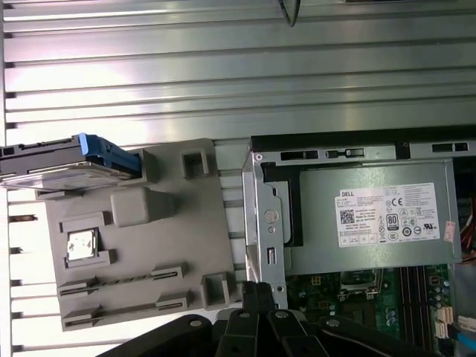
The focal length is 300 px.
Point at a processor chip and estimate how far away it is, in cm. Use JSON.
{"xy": [82, 247], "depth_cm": 35.0}
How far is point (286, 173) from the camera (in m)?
0.208
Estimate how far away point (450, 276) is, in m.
0.360
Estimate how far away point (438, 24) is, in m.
0.397
